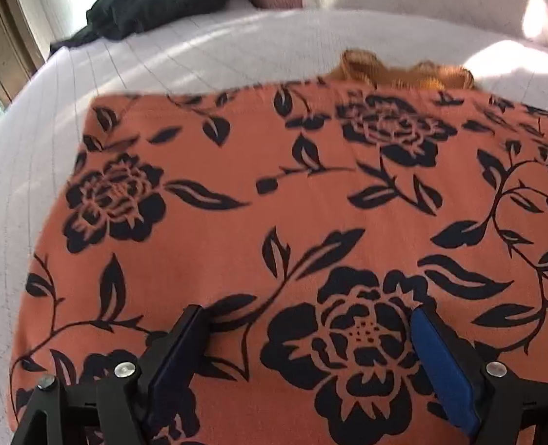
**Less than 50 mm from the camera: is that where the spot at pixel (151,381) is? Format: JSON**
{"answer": false}

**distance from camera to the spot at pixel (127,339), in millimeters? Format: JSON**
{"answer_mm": 107}

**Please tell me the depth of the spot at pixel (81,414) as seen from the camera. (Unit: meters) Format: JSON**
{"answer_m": 0.057}

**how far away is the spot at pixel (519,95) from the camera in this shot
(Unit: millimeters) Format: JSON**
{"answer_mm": 211}

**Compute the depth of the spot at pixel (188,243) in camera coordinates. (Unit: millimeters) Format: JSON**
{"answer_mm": 132}

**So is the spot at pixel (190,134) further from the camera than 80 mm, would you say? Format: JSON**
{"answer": true}

